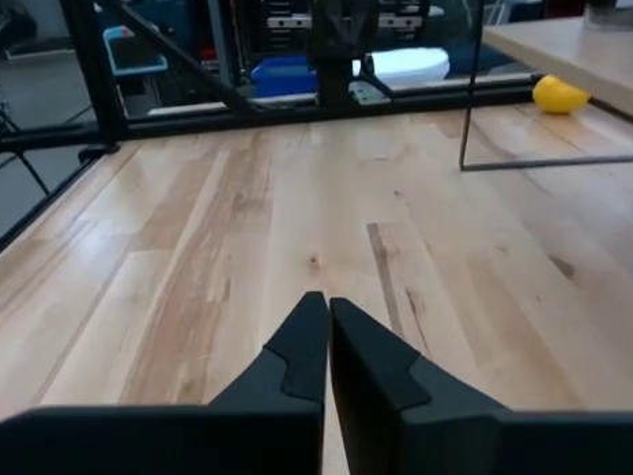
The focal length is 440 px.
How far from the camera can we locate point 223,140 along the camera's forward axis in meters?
0.652

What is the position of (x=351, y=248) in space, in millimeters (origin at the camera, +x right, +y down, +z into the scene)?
(30, 9, 383)

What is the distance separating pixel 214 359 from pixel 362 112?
0.512 meters

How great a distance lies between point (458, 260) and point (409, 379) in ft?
1.009

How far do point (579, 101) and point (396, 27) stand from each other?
30.0 cm

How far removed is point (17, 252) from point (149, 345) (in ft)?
0.740

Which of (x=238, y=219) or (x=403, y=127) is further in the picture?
(x=403, y=127)

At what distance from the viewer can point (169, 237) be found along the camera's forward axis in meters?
0.422

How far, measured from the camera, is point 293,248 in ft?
1.279

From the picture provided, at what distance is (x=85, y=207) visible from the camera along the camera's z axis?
19.45 inches

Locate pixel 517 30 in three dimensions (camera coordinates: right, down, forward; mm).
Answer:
(170, -176, 384)

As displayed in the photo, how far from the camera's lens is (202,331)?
0.305 metres

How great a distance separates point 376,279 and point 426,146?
0.941 ft

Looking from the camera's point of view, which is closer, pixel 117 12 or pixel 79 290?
pixel 79 290

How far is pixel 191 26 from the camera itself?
235.5cm

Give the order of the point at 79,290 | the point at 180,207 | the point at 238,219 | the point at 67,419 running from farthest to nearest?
the point at 180,207, the point at 238,219, the point at 79,290, the point at 67,419

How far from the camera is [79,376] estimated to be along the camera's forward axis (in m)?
0.275

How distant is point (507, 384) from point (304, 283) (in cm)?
15.5

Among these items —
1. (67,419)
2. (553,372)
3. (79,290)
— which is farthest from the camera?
(79,290)

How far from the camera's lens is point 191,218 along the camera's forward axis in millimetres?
452

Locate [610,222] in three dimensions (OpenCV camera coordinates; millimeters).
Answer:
(250, -13, 390)

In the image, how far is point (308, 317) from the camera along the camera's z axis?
0.090 meters

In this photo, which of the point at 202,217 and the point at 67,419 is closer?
the point at 67,419
